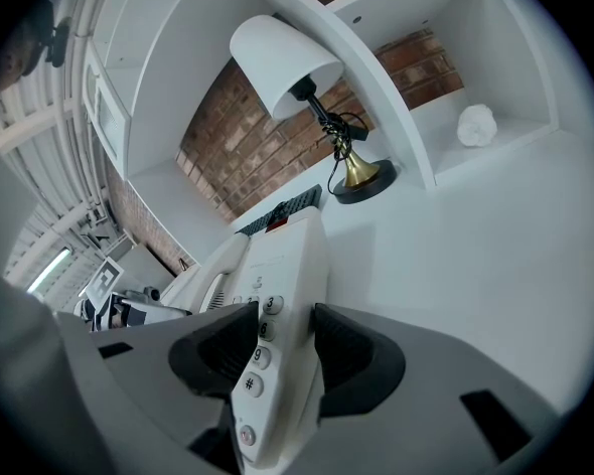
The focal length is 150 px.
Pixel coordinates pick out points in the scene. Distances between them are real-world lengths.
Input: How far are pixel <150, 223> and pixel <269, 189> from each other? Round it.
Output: Somewhere around 164 centimetres.
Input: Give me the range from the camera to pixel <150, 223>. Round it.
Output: 126 centimetres, roughly.
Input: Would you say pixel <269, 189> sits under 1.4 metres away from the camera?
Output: Yes.
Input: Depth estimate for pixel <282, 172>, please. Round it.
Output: Estimated at 52 centimetres.
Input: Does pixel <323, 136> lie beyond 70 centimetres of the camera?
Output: No.
